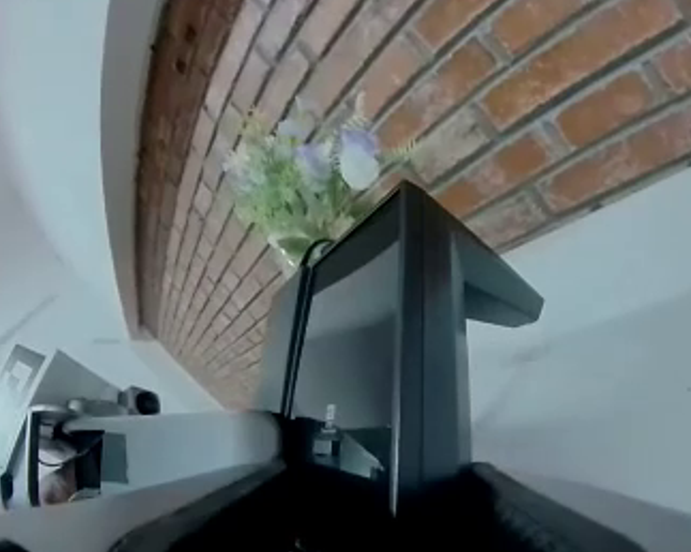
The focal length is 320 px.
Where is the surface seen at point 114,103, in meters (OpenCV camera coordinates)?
(-0.485, -0.366, 0.576)

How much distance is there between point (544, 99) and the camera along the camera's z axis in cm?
29.1

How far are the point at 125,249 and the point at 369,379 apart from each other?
1.395 metres

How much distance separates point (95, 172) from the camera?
74.1 centimetres

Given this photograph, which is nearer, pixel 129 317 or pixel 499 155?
pixel 499 155

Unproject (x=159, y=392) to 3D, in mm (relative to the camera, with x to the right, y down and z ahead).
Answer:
(-1509, 900, 2327)

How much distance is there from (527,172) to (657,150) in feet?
0.488

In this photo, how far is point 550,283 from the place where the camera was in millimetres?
315

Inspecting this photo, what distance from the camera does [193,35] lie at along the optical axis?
1.661 ft

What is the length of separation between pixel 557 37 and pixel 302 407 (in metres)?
0.394

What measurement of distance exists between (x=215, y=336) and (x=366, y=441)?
4.686 ft

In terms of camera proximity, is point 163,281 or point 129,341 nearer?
point 163,281

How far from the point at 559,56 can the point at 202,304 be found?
128.6 centimetres

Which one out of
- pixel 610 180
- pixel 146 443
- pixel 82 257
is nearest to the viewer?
pixel 146 443

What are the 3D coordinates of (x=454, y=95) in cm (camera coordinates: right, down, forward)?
(12.4, -21.6, 34.7)

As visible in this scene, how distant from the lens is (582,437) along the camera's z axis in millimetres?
193

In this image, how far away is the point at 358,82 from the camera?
405 mm

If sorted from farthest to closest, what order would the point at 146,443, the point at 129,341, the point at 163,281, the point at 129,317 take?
the point at 129,341
the point at 129,317
the point at 163,281
the point at 146,443

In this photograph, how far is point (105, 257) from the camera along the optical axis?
1.178m

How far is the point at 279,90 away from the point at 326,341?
0.493m

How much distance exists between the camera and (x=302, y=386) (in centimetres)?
12.4

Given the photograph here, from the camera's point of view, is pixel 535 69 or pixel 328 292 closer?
pixel 328 292

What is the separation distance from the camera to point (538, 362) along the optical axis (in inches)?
10.56
